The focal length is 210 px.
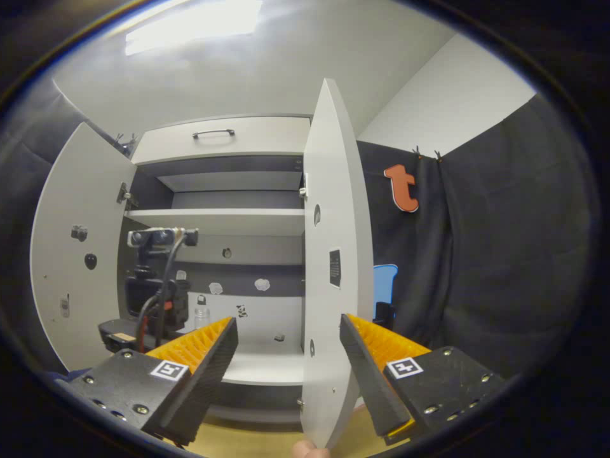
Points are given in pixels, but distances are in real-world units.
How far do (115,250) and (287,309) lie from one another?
1.901 ft

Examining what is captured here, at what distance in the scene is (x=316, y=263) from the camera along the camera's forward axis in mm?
308

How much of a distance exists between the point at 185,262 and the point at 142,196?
0.325 metres

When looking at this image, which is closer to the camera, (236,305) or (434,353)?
(434,353)

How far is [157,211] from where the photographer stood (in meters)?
0.388

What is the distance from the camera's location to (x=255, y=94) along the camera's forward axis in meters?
1.247

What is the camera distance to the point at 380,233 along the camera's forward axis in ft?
2.710

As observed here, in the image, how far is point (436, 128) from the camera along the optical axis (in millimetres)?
905

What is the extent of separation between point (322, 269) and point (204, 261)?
55.2cm

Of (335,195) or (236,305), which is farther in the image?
(236,305)

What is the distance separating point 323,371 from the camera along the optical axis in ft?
0.712

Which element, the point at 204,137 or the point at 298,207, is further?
the point at 298,207

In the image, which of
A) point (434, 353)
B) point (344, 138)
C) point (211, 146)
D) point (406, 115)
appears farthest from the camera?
point (406, 115)

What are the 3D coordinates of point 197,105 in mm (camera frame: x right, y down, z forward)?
(-850, -1171, 1221)

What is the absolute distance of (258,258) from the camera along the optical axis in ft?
2.274

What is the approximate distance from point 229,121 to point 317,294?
522mm

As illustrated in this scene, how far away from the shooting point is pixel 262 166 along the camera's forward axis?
1.657 ft

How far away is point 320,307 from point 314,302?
41 millimetres

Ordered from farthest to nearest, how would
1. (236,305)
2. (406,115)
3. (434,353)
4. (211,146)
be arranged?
(406,115) → (236,305) → (211,146) → (434,353)

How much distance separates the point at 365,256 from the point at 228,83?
1666 millimetres

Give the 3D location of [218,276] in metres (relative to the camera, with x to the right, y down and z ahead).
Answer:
(-0.306, 0.191, 0.657)

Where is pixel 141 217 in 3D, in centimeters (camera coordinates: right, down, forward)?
(-41.1, -3.7, 39.2)

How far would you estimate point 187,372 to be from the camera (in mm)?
56
